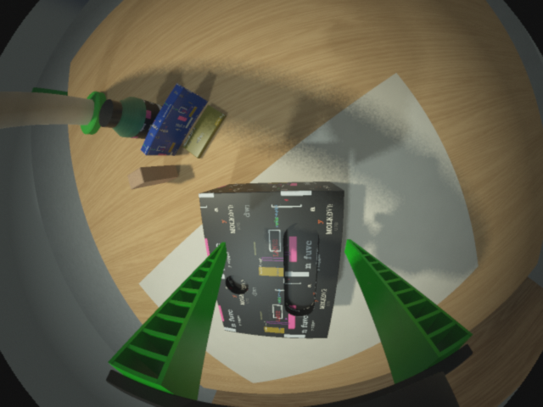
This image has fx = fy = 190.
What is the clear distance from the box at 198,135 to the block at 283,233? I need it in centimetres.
5

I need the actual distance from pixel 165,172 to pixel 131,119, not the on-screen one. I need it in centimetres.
8

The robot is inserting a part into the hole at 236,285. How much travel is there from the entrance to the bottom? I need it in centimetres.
1

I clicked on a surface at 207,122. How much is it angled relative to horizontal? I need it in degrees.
0

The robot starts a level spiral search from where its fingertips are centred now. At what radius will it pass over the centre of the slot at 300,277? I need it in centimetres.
4

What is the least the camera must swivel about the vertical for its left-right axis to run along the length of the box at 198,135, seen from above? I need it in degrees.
54

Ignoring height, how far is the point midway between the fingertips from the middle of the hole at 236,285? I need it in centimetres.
8

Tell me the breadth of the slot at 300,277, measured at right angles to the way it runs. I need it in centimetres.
3

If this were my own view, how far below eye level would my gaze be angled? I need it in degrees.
75

